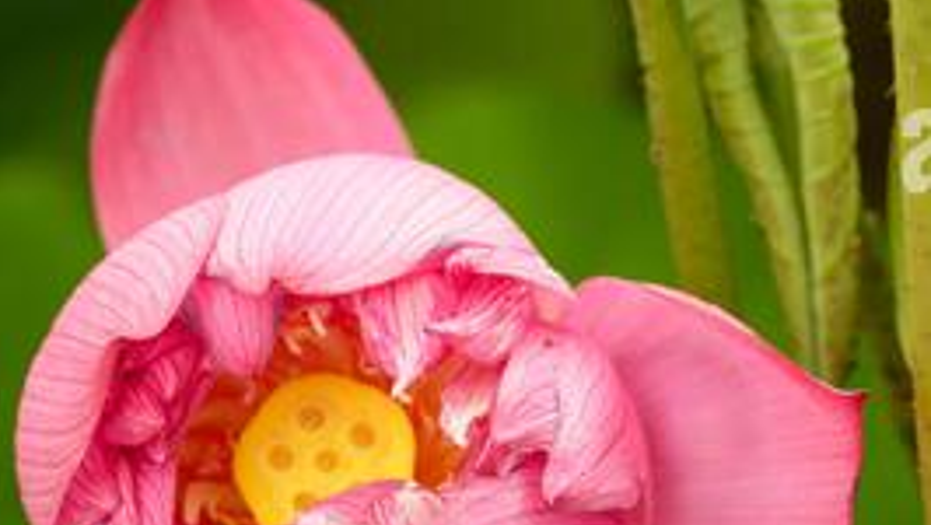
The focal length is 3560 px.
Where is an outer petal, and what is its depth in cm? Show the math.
Pixel: (257, 260)
Opposite edges: (26, 393), (467, 183)
Size in pixels = √((467 − 26)² + (393 − 183)²) = 488 px
Physical size ≈ 7.9 cm
Distance = focal length × physical size / size in pixels = 3560 × 7.9 / 488 = 57.6 cm
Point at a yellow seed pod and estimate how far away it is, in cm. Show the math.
Pixel: (320, 446)
Opposite edges: (236, 477), (404, 411)
Size in pixels = √((404 − 236)² + (477 − 411)²) = 180 px
Physical size ≈ 3.1 cm
Distance = focal length × physical size / size in pixels = 3560 × 3.1 / 180 = 61.3 cm
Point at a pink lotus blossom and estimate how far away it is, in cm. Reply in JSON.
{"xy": [474, 435], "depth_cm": 59.0}
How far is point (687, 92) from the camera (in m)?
0.588
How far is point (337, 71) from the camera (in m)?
0.652
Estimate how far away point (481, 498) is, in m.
0.567
